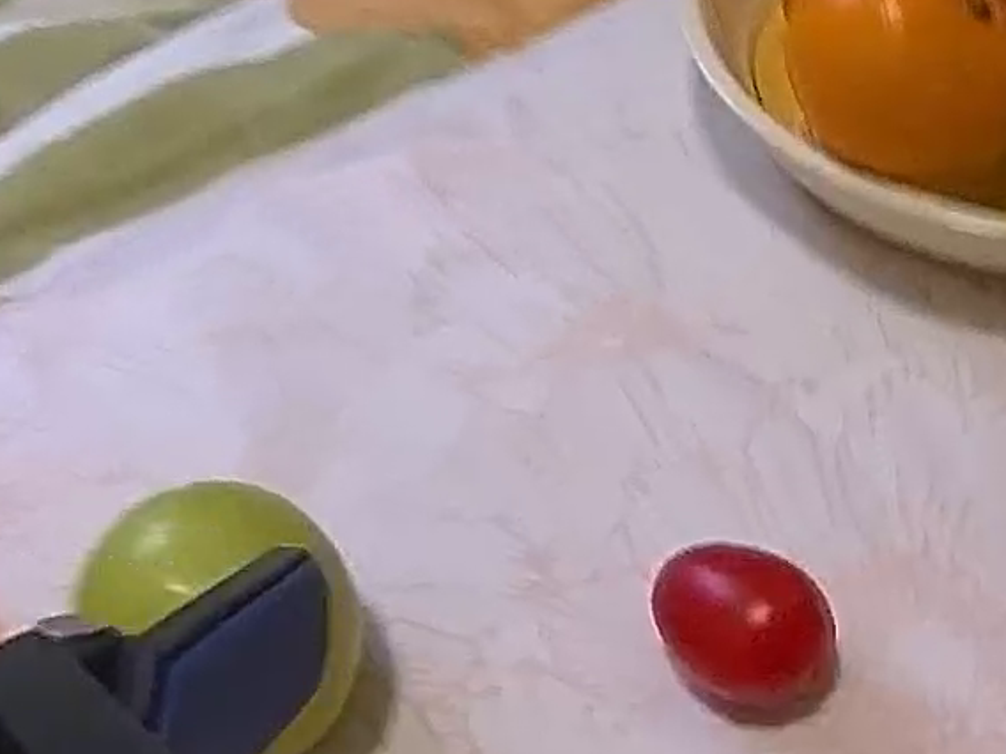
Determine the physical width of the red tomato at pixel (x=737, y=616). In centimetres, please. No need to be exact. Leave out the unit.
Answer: 3
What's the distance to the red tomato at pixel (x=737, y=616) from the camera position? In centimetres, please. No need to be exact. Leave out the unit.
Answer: 23
